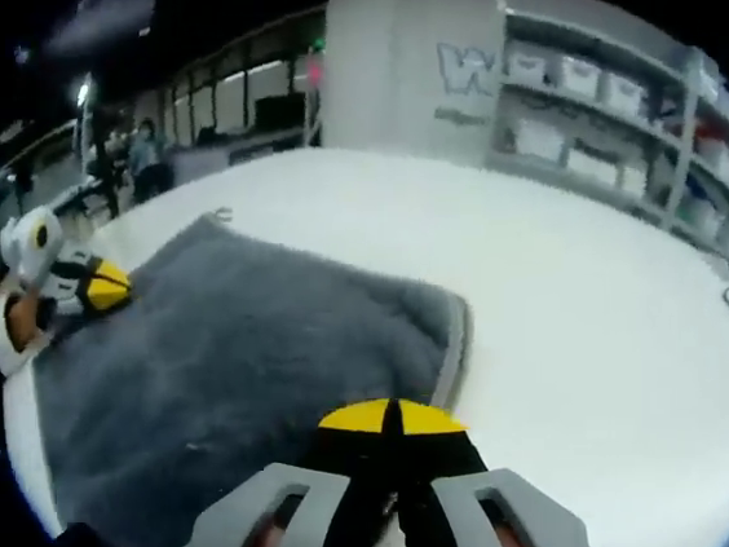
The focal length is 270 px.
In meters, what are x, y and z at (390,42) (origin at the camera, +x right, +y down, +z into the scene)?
(0.214, -2.356, 2.039)

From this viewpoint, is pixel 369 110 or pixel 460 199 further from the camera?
pixel 369 110

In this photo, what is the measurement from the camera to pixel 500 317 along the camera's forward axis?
0.694 feet

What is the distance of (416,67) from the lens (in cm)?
216.1

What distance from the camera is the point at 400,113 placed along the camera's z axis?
8.208ft

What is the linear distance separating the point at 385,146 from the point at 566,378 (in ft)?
9.862

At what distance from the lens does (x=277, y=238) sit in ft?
1.119

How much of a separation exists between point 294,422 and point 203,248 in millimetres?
268

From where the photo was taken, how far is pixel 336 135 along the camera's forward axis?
2827 millimetres

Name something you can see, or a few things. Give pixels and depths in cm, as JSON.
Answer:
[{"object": "towel", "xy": [239, 354], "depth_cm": 16.3}]

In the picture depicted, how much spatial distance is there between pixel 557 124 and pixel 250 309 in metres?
3.054

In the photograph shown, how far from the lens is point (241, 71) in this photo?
3.203m

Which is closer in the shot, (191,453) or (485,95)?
(191,453)

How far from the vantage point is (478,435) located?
0.127m

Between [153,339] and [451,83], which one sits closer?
[153,339]

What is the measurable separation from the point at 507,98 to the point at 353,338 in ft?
9.462

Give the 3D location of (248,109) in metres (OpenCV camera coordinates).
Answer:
(-1.902, -2.618, 3.544)

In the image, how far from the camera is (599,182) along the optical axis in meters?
1.655
